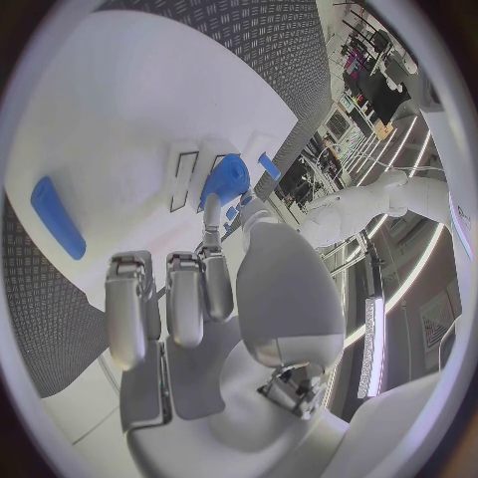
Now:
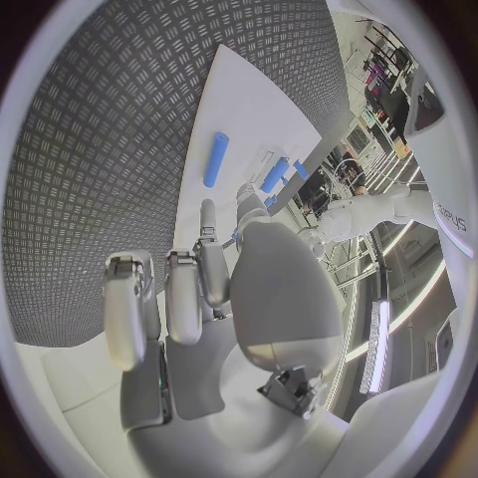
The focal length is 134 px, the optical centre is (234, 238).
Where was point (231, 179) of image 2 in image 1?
[138, 215]
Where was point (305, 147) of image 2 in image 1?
[274, 134]
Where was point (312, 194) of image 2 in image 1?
[293, 185]
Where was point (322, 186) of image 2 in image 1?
[303, 176]
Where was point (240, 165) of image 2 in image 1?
[143, 192]
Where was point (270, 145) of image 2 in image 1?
[196, 140]
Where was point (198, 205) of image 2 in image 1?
[104, 262]
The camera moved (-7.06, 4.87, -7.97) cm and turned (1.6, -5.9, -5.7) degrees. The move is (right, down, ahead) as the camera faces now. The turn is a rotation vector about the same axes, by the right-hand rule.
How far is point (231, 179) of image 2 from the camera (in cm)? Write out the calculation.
In image 1: (138, 215)
Lens distortion: too large to triangulate
Depth ≈ 19.3 cm
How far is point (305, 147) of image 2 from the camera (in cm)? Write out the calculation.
In image 1: (274, 134)
Lens distortion: too large to triangulate
Depth ≈ 27.2 cm
